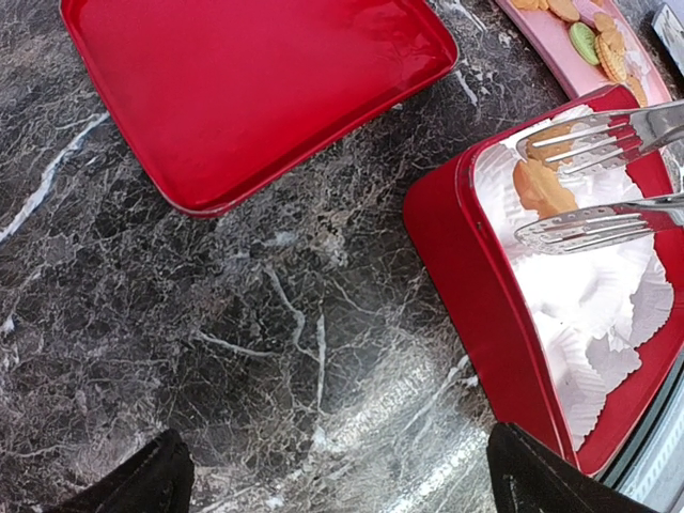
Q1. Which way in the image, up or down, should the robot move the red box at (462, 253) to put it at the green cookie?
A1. up

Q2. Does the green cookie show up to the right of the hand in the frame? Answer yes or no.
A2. yes

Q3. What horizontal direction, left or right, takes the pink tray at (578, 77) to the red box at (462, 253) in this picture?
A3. left

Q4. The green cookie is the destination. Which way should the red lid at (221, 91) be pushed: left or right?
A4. right

